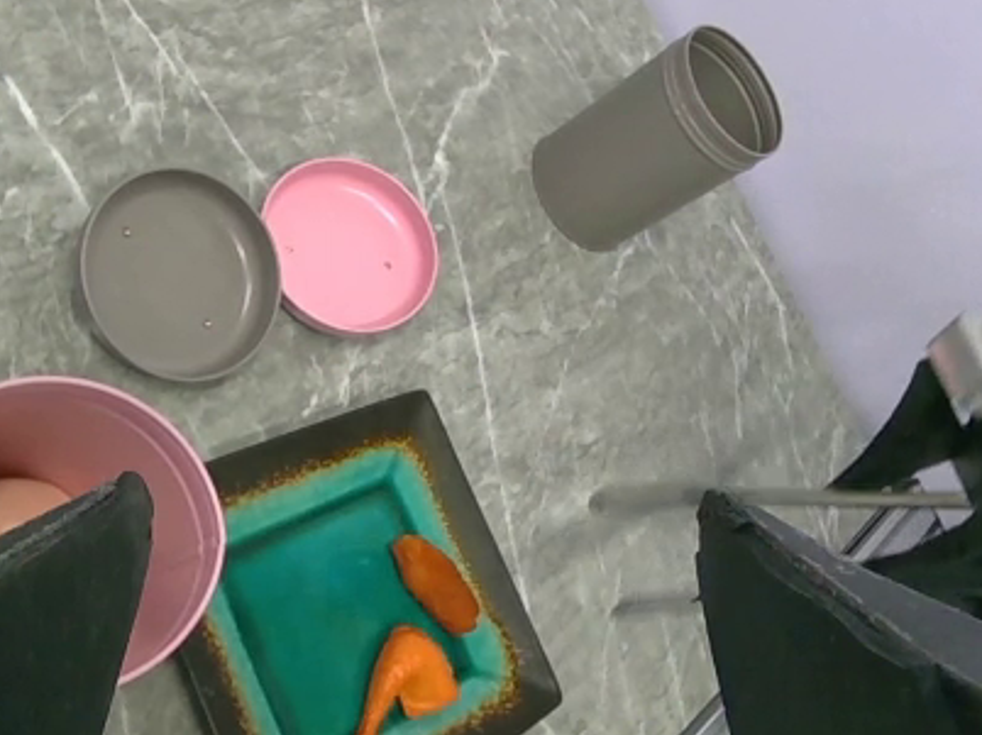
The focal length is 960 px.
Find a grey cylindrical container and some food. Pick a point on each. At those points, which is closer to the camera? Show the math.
Grey cylindrical container: at (692, 120), depth ~ 62.5 cm
Food: at (431, 577), depth ~ 54.1 cm
Compare the depths: 54.1 < 62.5
Closer: food
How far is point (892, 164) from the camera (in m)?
0.877
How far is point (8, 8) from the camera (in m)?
0.516
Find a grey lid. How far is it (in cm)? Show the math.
Position in the image: (181, 284)
Opposite edges: (179, 172), (179, 379)
Size in the image = 379 - 172 = 207 px
Physical size ~ 11.1 cm
Depth = focal length * physical size / size in the image = 960 * 11.1 / 207 = 51.5 cm
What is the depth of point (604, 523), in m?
0.673
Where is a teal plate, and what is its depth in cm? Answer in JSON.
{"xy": [311, 597], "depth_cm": 50.7}
